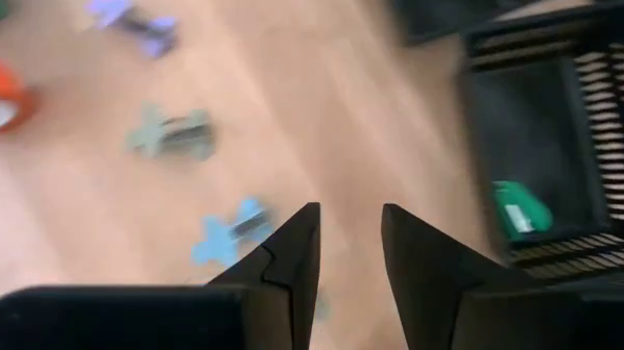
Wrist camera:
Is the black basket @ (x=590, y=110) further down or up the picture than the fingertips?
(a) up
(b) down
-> a
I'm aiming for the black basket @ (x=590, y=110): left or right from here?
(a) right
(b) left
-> a
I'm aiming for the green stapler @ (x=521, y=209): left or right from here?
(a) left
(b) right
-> b
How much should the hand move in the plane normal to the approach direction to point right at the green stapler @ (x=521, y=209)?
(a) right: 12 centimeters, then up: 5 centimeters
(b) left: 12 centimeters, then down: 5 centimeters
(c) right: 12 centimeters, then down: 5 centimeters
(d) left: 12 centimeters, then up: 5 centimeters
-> c
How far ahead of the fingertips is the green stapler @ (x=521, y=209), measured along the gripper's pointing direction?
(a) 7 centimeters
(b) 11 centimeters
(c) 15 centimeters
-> b
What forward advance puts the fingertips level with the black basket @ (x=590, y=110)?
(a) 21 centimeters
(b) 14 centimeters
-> b
